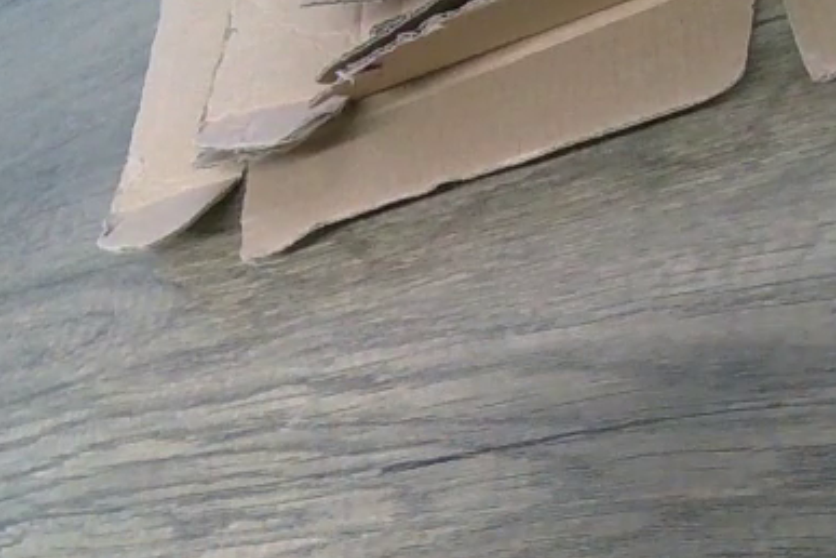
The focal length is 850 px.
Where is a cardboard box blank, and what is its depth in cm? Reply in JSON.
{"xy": [655, 57], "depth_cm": 22.5}
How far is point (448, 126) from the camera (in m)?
0.254
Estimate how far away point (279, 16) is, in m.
0.310
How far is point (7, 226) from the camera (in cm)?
36.5
